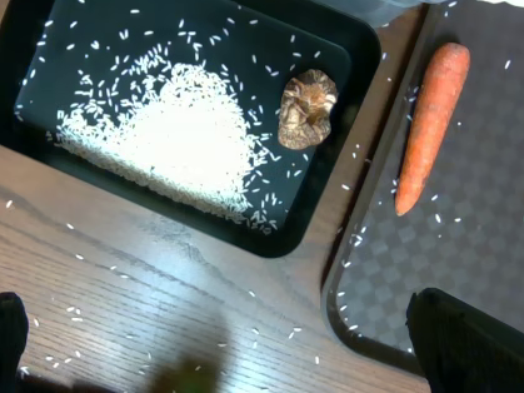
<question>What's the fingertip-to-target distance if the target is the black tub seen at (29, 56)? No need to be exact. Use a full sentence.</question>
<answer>The black tub seen at (29, 56) lies roughly 0.32 m from the fingertips.</answer>
